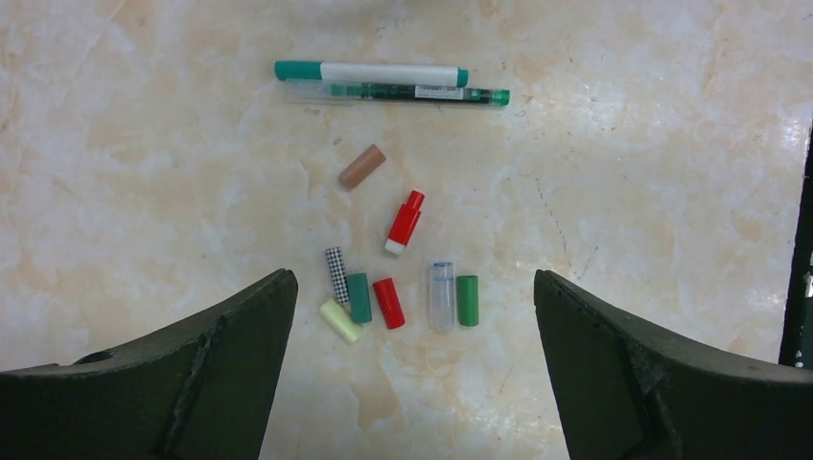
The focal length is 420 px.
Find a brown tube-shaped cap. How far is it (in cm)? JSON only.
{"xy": [371, 158], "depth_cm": 25.8}
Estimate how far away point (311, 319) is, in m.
0.27
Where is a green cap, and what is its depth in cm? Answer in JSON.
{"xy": [467, 282], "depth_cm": 25.3}
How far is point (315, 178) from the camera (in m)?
0.27
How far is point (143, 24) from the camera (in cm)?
27.7
